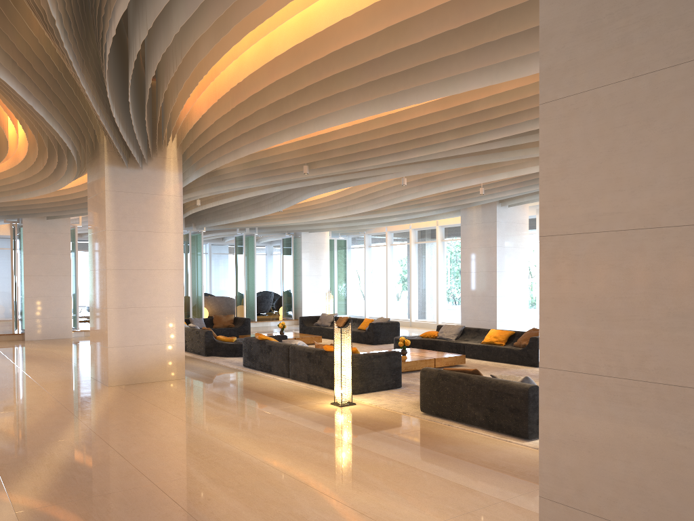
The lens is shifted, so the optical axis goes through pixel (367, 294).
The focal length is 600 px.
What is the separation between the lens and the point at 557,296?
2796 millimetres

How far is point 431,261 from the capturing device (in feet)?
68.5

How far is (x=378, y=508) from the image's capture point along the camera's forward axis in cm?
441

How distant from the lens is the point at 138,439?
639cm

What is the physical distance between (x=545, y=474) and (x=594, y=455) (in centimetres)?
30

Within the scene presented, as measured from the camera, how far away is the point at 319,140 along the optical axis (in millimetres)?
9498

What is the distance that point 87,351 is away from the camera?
14.5 metres

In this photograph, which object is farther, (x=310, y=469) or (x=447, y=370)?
(x=447, y=370)

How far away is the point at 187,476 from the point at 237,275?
17.6 metres

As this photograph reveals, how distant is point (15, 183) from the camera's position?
12762mm

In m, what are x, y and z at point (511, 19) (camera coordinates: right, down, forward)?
(1.17, -2.24, 4.89)

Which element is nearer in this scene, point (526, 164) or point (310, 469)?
point (310, 469)

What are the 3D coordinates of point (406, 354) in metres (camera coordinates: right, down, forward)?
(0.77, 1.16, 11.75)

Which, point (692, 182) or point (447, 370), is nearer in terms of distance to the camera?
point (692, 182)

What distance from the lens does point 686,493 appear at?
92.0 inches

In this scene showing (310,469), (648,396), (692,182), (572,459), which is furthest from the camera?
(310,469)

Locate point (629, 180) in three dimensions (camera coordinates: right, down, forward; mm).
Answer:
(1089, -476, 2502)

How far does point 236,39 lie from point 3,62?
2.04m

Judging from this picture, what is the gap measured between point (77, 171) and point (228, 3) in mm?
7509

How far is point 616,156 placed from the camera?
2.54 m

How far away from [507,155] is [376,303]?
14749 mm

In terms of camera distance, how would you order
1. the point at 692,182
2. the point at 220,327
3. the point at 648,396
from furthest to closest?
the point at 220,327 > the point at 648,396 > the point at 692,182

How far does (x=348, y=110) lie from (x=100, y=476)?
459cm
